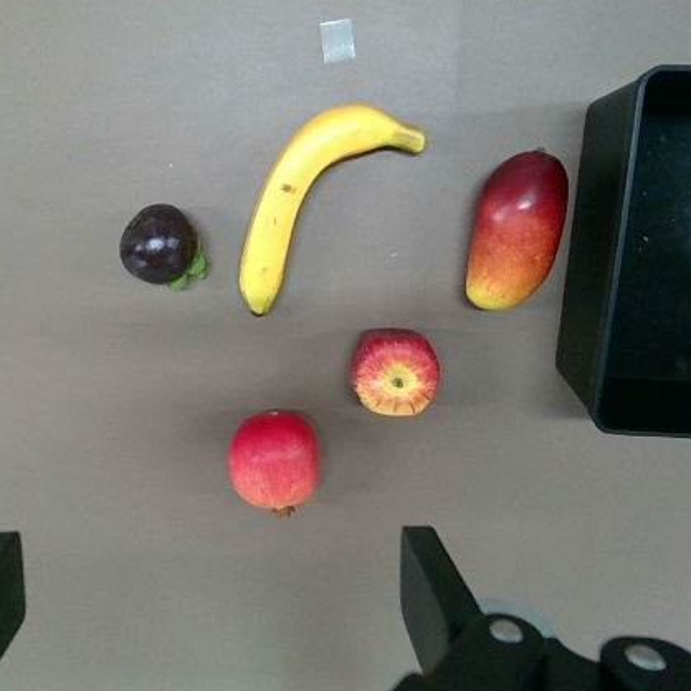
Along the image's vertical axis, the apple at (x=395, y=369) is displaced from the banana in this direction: down.
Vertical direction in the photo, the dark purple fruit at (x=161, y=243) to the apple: down.
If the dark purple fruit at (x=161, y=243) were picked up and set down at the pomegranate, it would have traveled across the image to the right.
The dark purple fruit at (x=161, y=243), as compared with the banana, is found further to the left in the image.
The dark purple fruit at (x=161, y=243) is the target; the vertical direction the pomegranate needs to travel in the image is up.
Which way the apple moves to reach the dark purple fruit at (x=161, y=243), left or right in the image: left.
